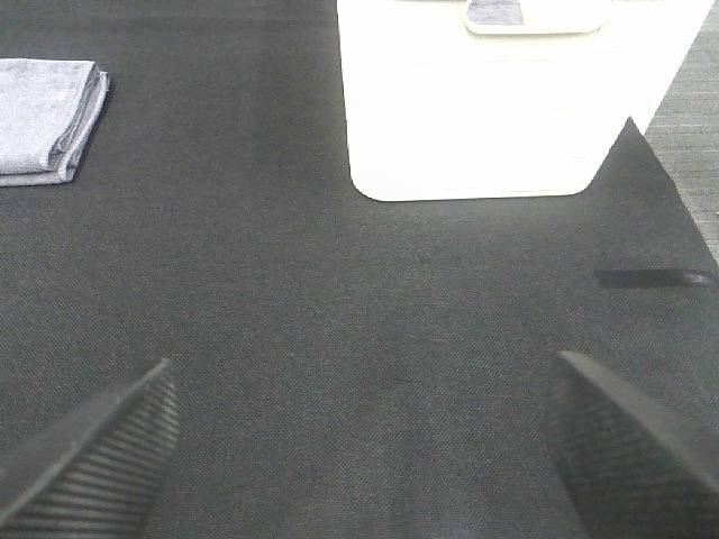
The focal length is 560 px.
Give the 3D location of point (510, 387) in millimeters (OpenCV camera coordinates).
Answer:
(102, 93, 382)

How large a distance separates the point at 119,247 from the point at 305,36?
331 millimetres

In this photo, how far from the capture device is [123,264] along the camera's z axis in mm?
434

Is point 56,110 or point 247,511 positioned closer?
point 247,511

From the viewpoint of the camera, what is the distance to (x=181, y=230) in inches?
18.01

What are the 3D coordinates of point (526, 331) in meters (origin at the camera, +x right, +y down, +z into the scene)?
(0.121, 0.059, 0.409)

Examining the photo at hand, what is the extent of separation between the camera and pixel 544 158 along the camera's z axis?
44.7 cm

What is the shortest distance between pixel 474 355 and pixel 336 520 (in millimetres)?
143

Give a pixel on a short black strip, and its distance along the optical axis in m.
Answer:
[653, 279], 0.441 m

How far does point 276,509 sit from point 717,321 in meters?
0.339

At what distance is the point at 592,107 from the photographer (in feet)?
1.322

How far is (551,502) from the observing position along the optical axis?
338 millimetres

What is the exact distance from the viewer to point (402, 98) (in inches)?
15.14

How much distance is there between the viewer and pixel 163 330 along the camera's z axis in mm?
400

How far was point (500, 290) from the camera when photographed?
0.431 m

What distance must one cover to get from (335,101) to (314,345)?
0.275 meters

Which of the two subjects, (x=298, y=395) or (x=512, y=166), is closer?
(x=298, y=395)

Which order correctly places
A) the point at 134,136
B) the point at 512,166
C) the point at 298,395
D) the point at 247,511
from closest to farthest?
the point at 247,511 → the point at 298,395 → the point at 512,166 → the point at 134,136
